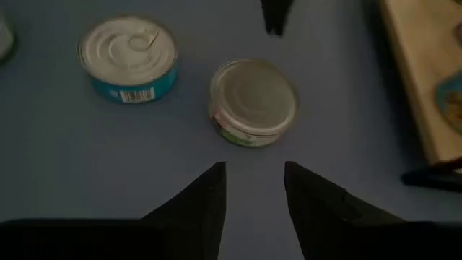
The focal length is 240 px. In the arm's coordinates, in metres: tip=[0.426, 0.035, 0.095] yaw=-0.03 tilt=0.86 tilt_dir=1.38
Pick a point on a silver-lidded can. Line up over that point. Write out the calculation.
Silver-lidded can: pixel (254, 97)
Where the gripper would land: (221, 209)
Error right in the picture ≈ 0.022 m
Error up in the picture ≈ 0.094 m
Picture right, in the arm's axes = (cos(yaw), sin(yaw)) = (cos(-0.03), sin(-0.03)) = (1.000, -0.030)
Picture up, in the arm's axes = (-sin(yaw), cos(yaw)) = (0.030, 1.000)
Move = error right × picture right + error up × picture up = 0.022 × (1.000, -0.030) + 0.094 × (0.030, 1.000) = (0.025, 0.093) m
New position = tip + move = (0.426, 0.035) + (0.025, 0.093) = (0.451, 0.128) m
Length of the move = √(0.025² + 0.093²) = 0.096 m
Lined up before the move (within 0.02 m)? 0.096 ≥ 0.02, so no
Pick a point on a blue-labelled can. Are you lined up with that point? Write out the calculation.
Blue-labelled can: pixel (127, 54)
Where the gripper would land: (221, 209)
Error right in the picture ≈ -0.096 m
Error up in the picture ≈ 0.125 m
Picture right, in the arm's axes = (cos(yaw), sin(yaw)) = (cos(-0.03), sin(-0.03)) = (1.000, -0.030)
Picture up, in the arm's axes = (-sin(yaw), cos(yaw)) = (0.030, 1.000)
Move = error right × picture right + error up × picture up = -0.096 × (1.000, -0.030) + 0.125 × (0.030, 1.000) = (-0.092, 0.128) m
New position = tip + move = (0.426, 0.035) + (-0.092, 0.128) = (0.334, 0.163) m
Length of the move = √((-0.092)² + 0.128²) = 0.158 m
Lined up (within 0.02 m)? 0.158 ≥ 0.02, so no
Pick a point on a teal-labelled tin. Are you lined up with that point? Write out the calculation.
Teal-labelled tin: pixel (448, 96)
Where the gripper would land: (221, 209)
Error right in the picture ≈ 0.219 m
Error up in the picture ≈ 0.108 m
Picture right, in the arm's axes = (cos(yaw), sin(yaw)) = (cos(-0.03), sin(-0.03)) = (1.000, -0.030)
Picture up, in the arm's axes = (-sin(yaw), cos(yaw)) = (0.030, 1.000)
Move = error right × picture right + error up × picture up = 0.219 × (1.000, -0.030) + 0.108 × (0.030, 1.000) = (0.222, 0.101) m
New position = tip + move = (0.426, 0.035) + (0.222, 0.101) = (0.648, 0.136) m
Length of the move = √(0.222² + 0.101²) = 0.244 m
Lined up (within 0.02 m)? 0.244 ≥ 0.02, so no
